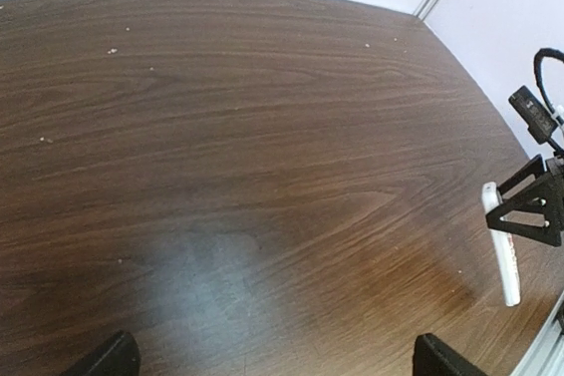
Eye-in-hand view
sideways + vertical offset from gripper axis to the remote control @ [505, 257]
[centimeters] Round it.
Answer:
Right: 23 centimeters; down: 10 centimeters.
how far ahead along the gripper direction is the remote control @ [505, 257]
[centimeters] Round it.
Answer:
16 centimeters.
